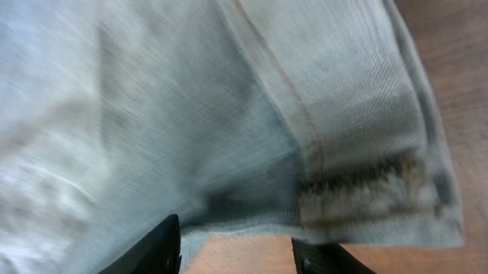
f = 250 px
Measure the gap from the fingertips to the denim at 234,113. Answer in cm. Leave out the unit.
4
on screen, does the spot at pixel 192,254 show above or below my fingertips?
below
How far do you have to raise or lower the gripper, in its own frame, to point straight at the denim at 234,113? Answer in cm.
up 4
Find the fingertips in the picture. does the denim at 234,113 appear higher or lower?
higher
